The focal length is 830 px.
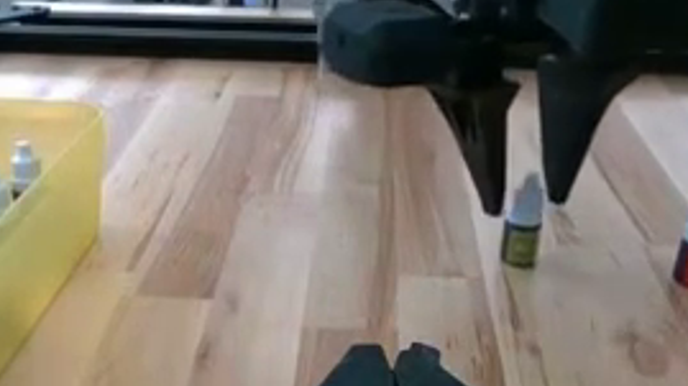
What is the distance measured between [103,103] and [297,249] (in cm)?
28.9

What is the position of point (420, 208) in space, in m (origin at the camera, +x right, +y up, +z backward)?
(0.045, -0.010, -0.492)

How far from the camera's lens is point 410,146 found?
58.1cm

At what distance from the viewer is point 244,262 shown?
0.429 meters

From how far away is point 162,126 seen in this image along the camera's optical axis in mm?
612

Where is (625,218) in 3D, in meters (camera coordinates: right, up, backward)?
(0.164, -0.016, -0.489)

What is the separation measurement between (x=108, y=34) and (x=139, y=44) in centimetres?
3.1

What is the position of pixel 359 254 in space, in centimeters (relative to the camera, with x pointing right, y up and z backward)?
(0.8, -3.3, -44.0)

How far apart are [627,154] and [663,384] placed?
0.262 metres

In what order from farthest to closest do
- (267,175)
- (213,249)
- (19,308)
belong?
1. (267,175)
2. (213,249)
3. (19,308)

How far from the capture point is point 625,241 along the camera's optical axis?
462 millimetres

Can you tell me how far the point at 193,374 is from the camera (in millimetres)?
342

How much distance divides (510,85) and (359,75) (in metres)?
0.074

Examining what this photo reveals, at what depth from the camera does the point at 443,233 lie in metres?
0.465

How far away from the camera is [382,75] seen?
352 mm

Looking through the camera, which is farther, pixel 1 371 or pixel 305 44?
pixel 305 44

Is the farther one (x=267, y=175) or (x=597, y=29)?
(x=267, y=175)

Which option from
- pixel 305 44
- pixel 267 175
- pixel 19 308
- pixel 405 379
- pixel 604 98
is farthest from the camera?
pixel 305 44

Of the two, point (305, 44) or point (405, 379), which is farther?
point (305, 44)

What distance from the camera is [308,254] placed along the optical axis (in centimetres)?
43.9

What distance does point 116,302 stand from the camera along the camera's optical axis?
39.4 centimetres

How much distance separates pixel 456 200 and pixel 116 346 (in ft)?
0.755

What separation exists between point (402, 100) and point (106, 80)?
0.831 feet
